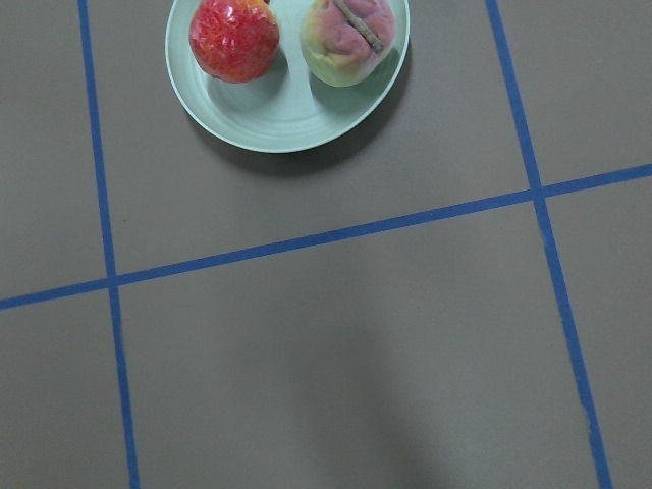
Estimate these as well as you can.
Input: Check which of point [589, 457] and point [58, 202] is farther from the camera.
Output: point [58, 202]
Input: Check which of point [625, 158] and point [72, 87] is farther from the camera.
Output: point [72, 87]
Input: Check which of point [127, 88] and point [245, 30] is farther from the camera.
Output: point [127, 88]
Input: How far does point [288, 158] lie from the point of view of this shot? Report lengths in centimeters.
Output: approximately 45 cm
Input: how far apart point [288, 158] and point [127, 88]
Report lengths in centimeters.
Output: approximately 19 cm
Input: What is the true 3D distance from point [625, 158] to point [72, 87]? Report lengths in centimeters.
Output: approximately 53 cm
